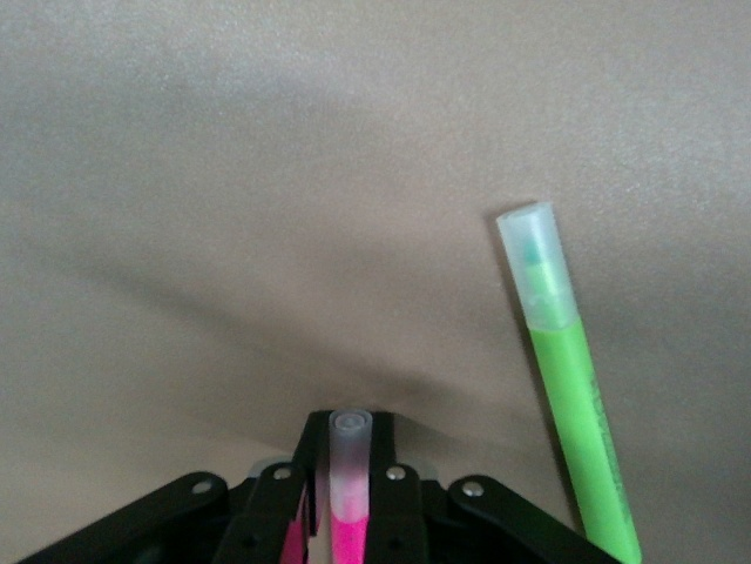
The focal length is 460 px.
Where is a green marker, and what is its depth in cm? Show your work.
Position in the image: (570, 398)
Opposite edges: (546, 395), (596, 381)
Span in the image = sqrt((596 - 546)^2 + (395 - 381)^2) = 52 px
True span: about 1.6 cm
Depth = focal length * true span / span in the image = 460 * 1.6 / 52 = 14.2 cm
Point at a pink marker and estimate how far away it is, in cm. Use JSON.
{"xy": [349, 488], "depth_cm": 15.4}
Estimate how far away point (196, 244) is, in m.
0.15
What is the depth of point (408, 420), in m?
0.16
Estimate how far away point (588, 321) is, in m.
0.14
